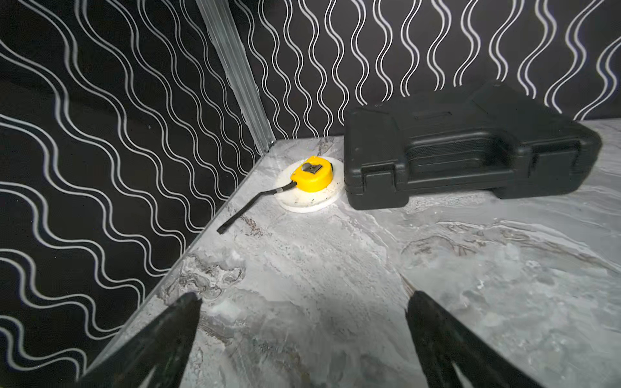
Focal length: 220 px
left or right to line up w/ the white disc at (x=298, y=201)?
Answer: left
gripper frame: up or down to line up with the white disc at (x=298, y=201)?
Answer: down
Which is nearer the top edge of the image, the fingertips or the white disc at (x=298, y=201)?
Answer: the white disc at (x=298, y=201)
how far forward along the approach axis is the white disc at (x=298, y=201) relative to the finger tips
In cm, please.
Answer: ~20.8 cm
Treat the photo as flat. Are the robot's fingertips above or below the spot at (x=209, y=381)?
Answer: above
